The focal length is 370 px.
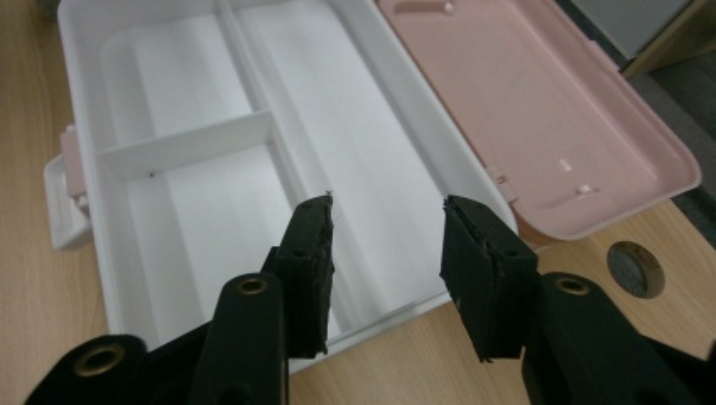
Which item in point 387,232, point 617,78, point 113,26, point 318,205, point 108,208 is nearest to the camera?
point 318,205

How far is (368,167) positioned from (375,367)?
138mm

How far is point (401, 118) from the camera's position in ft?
0.679

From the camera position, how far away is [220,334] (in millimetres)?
56

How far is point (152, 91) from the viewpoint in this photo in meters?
0.196

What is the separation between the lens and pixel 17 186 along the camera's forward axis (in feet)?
0.875

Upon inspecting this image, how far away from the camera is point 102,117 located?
171mm

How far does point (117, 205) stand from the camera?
0.154 m

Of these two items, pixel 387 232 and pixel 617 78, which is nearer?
pixel 387 232

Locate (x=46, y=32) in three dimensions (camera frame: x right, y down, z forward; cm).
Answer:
(-28.3, -15.4, 33.3)

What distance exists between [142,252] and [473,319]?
0.474 feet

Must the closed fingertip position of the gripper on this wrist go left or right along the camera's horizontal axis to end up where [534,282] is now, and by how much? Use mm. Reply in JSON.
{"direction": "right", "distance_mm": 25}

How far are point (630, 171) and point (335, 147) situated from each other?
19.2 cm

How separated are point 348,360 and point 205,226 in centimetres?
13.6

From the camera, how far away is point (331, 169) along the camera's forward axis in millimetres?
190

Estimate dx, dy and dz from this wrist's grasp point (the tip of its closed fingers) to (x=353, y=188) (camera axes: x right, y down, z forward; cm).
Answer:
(-1.1, -1.4, 7.4)

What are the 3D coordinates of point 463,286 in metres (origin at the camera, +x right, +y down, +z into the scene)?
(0.025, 0.020, 0.088)

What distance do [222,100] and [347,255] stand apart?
0.362 ft

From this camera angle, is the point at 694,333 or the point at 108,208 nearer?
the point at 108,208

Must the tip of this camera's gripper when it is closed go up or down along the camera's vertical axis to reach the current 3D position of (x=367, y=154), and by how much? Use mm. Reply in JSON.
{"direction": "up", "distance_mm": 32}

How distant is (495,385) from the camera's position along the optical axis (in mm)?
248

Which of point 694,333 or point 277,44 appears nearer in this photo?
point 277,44

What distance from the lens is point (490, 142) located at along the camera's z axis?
23.1cm

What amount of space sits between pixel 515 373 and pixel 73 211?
0.276 meters

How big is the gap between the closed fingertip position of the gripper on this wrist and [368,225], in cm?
6.7

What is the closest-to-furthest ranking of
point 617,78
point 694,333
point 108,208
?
point 108,208, point 617,78, point 694,333

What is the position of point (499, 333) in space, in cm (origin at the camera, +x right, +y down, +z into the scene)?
(2.9, 2.7, 7.4)
